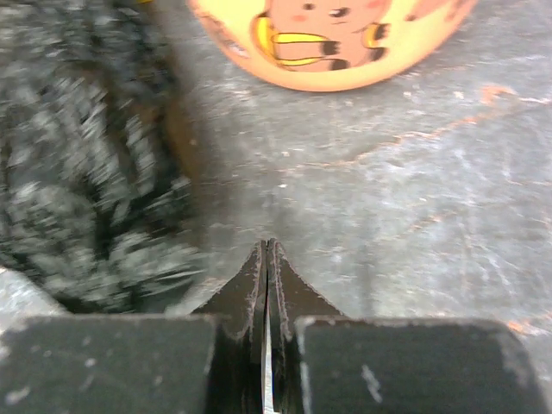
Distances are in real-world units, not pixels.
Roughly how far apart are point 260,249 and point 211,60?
21.9 cm

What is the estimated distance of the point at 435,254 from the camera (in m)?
0.23

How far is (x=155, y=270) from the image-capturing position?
9.27 inches

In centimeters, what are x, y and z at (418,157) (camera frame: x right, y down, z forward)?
(9.4, -3.3, 24.6)

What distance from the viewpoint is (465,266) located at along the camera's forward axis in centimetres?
22.4

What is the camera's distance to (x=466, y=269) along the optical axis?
224 millimetres

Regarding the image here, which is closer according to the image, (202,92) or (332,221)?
(332,221)

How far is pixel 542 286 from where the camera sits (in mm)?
213

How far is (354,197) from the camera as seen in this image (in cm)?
24.9

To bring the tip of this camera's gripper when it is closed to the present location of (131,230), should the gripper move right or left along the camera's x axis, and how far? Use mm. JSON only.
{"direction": "left", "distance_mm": 88}

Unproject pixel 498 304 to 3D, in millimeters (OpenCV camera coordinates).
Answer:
(129, 57, 215)

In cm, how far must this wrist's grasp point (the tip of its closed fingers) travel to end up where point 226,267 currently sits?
11.2

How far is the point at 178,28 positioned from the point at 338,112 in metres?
0.16

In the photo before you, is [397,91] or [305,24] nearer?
[305,24]

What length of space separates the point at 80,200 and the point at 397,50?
0.21 m

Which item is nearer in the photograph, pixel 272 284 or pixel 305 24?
pixel 272 284

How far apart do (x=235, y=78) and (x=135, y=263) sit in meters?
0.16

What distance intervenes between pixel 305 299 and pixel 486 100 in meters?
0.23

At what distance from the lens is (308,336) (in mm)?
34

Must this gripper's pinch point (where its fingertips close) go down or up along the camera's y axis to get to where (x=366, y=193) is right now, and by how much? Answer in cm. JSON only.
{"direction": "up", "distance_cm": 2.6}

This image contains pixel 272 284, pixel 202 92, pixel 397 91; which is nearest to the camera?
pixel 272 284

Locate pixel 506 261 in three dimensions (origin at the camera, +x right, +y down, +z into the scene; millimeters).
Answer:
(136, 32, 220)

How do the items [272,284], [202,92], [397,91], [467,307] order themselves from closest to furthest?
[272,284] → [467,307] → [397,91] → [202,92]

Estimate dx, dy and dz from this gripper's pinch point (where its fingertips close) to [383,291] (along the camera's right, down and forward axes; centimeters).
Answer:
(6.9, 3.5, 8.1)

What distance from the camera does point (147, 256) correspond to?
9.21 inches

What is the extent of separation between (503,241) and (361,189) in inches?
3.51

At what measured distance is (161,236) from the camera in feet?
0.78
